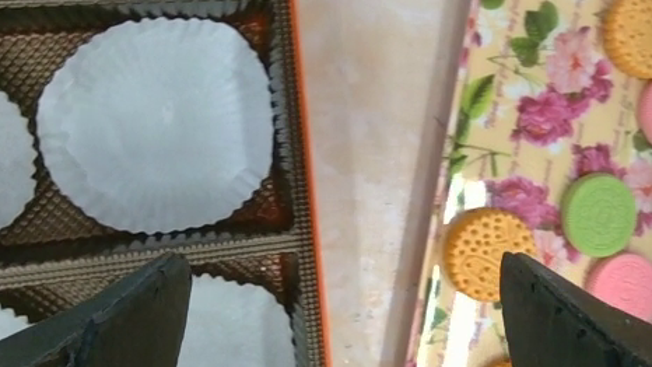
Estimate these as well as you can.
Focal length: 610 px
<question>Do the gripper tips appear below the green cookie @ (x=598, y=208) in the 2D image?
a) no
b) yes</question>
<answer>b</answer>
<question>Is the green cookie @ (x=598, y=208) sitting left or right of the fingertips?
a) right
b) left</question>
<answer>a</answer>
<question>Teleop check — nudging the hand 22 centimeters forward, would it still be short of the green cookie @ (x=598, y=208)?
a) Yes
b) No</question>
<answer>b</answer>
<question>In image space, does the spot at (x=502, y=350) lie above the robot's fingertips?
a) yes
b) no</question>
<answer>b</answer>
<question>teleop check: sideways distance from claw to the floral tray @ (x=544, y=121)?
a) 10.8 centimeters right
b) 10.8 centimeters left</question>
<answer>a</answer>
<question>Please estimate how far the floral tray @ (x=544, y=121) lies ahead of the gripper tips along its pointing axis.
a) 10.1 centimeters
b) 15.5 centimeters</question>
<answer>b</answer>
